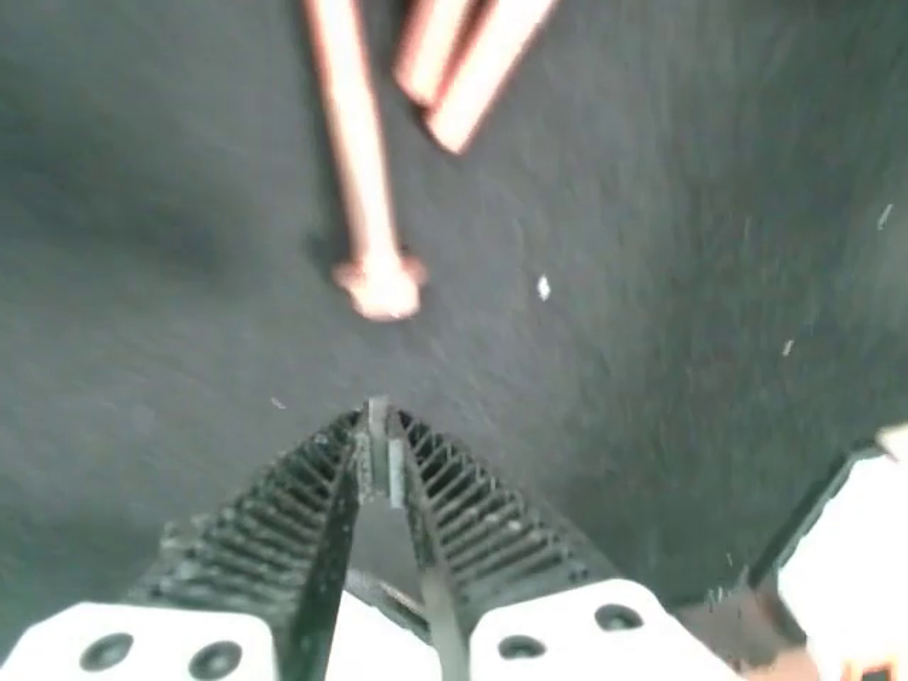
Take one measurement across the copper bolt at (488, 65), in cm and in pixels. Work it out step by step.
True size: about 1.1 cm
Edge pixels: (464, 50), (507, 78)
Size in pixels = sqrt((507 - 464)^2 + (78 - 50)^2) = 51 px
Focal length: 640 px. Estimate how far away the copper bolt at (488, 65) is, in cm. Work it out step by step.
Depth = focal length * true size / size in pixels = 640 * 1.1 / 51 = 13.8 cm
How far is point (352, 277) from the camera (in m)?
0.162
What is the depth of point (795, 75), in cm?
15.1
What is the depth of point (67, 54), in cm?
14.6
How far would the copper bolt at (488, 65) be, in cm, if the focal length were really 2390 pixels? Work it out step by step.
Depth = focal length * true size / size in pixels = 2390 * 1.1 / 51 = 51.5 cm
